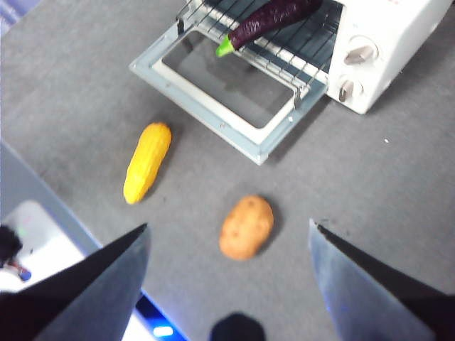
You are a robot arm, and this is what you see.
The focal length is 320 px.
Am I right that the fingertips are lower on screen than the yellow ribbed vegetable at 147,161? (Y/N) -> Y
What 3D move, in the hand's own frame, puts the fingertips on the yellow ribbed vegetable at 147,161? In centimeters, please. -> left 13, down 9 and forward 35
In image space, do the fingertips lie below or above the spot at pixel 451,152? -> below
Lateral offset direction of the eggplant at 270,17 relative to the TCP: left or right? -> right
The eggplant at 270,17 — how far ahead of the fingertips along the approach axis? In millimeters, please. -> 379
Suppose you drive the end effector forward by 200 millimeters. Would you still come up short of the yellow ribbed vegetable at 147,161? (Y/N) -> Y
